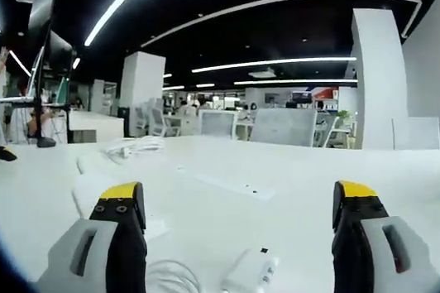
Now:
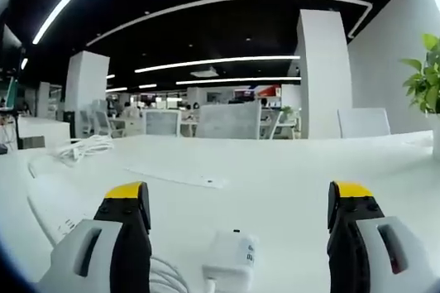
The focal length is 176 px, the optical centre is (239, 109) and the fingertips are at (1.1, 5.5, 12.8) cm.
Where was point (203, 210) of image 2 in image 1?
[241, 222]
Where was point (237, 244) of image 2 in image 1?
[259, 264]
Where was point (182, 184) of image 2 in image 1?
[227, 192]
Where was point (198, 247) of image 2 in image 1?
[226, 258]
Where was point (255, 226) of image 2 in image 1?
[286, 247]
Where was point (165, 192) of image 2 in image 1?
[207, 198]
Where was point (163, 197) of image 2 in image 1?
[203, 203]
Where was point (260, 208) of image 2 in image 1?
[296, 227]
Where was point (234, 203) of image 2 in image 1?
[273, 218]
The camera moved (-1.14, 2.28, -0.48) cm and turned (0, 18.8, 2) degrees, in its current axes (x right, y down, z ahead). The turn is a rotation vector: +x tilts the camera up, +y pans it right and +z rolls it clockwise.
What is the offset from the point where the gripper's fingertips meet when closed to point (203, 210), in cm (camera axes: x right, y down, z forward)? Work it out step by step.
Same point in image 1: (241, 222)
Lens distortion: too large to triangulate
Depth by eye ~ 21.1 cm
Right of the camera ~ -4.9 cm
Down from the camera ~ 14.1 cm
From the fingertips = (right, down, depth) - fingertips = (-4.9, 14.1, 21.1) - (1.1, 5.5, 12.8) = (-6.0, 8.6, 8.3) cm
Between the fingers? no
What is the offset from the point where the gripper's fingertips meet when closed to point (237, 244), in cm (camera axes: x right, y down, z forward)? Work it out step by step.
Same point in image 1: (259, 264)
Lens distortion: too large to triangulate
Depth by eye ~ 10.5 cm
Right of the camera ~ -0.1 cm
Down from the camera ~ 10.3 cm
From the fingertips = (right, down, depth) - fingertips = (-0.1, 10.3, 10.5) - (1.1, 5.5, 12.8) = (-1.2, 4.8, -2.3) cm
Between the fingers? no
